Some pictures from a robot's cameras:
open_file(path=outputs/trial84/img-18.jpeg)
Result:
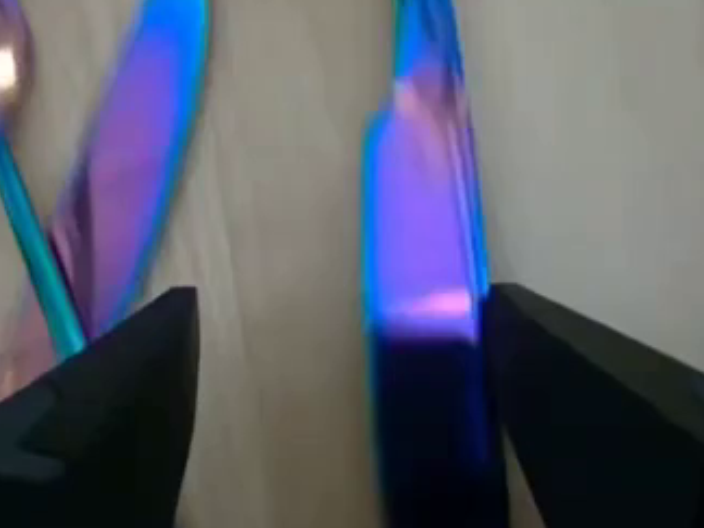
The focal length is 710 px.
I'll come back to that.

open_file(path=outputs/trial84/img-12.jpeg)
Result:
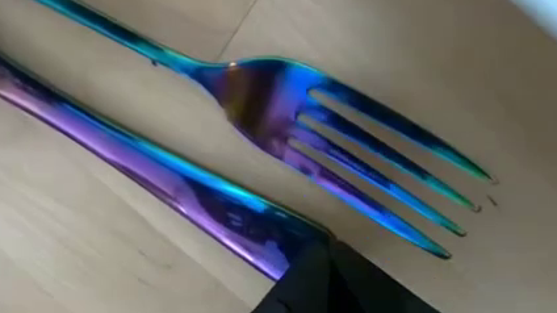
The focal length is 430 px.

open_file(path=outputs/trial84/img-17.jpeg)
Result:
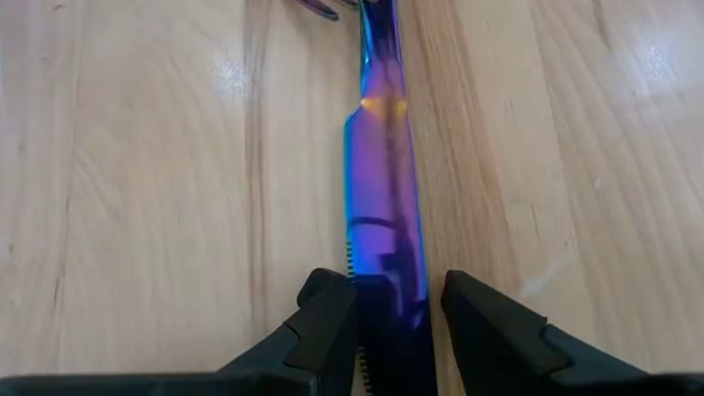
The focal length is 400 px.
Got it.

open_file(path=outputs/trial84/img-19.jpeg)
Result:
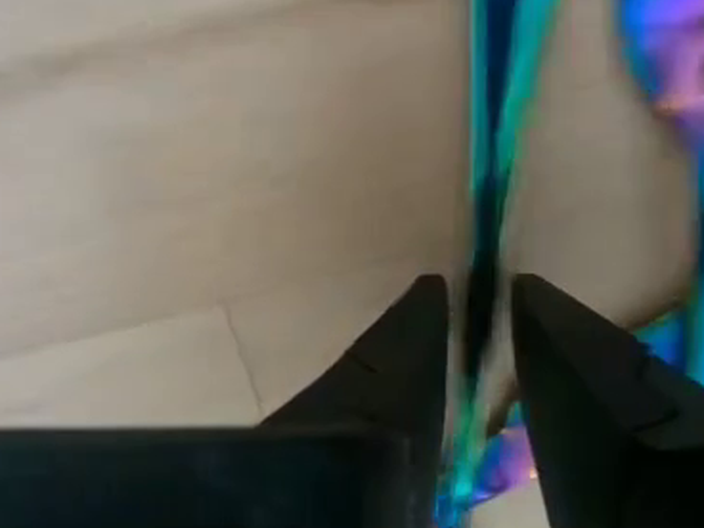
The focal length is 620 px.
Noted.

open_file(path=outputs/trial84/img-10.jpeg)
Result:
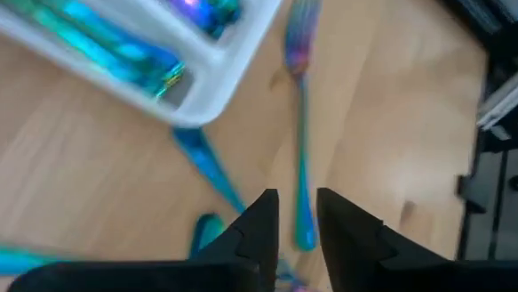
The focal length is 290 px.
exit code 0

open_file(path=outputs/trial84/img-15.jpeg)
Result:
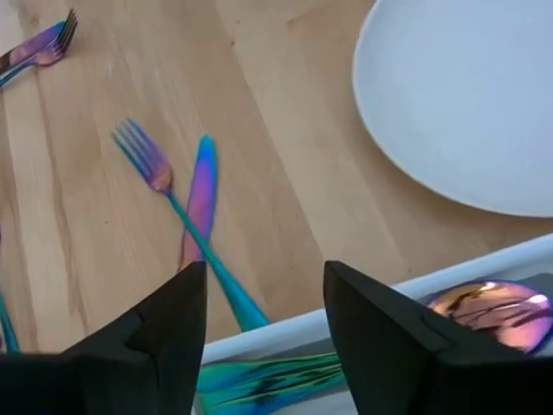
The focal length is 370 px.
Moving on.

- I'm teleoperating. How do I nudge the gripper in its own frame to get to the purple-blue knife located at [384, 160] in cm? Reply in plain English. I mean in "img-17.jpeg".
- 0.6 cm left, 3.7 cm up and 0.2 cm forward in the gripper frame.
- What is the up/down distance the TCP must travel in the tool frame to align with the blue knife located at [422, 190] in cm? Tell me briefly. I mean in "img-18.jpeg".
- Roughly 1.3 cm up.
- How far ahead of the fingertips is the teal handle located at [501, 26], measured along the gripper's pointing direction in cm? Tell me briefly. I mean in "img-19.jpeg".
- Roughly 1.0 cm ahead of the tips.
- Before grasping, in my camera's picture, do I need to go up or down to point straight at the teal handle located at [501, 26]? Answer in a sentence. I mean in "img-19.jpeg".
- Go up.
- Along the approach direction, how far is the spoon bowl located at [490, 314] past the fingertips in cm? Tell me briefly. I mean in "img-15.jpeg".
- Around 6.9 cm forward.
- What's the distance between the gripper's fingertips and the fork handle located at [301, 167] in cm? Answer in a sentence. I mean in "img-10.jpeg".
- Distance is 11.7 cm.
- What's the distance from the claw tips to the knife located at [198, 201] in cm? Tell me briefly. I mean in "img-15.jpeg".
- Looks like 18.5 cm.
